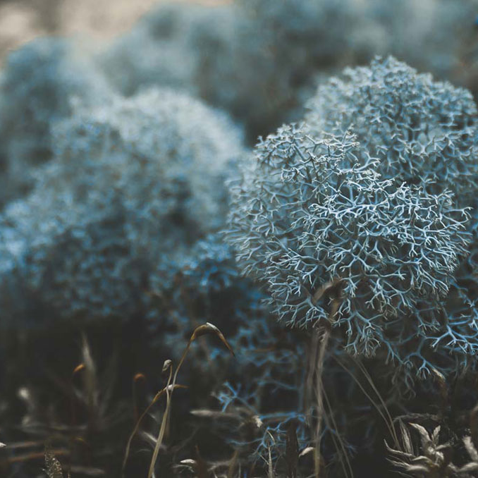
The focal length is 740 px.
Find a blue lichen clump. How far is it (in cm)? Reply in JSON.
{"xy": [386, 219], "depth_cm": 14.8}
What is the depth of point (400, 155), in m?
0.161
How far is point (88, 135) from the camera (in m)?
0.206
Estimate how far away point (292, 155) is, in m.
0.156
